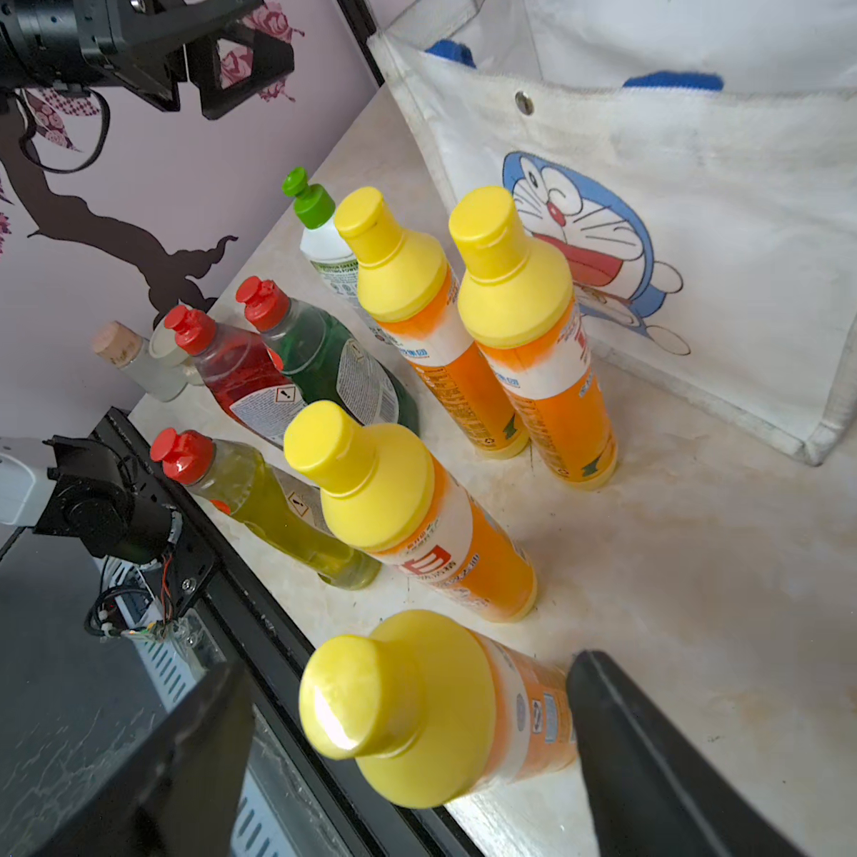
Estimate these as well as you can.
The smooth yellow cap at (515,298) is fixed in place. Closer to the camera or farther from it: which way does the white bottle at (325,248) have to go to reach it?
closer
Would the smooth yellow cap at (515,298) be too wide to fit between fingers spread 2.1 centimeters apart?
yes
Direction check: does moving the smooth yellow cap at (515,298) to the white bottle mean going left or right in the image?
left
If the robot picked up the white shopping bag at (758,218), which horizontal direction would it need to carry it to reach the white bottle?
left
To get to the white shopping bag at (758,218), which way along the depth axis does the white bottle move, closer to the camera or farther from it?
closer
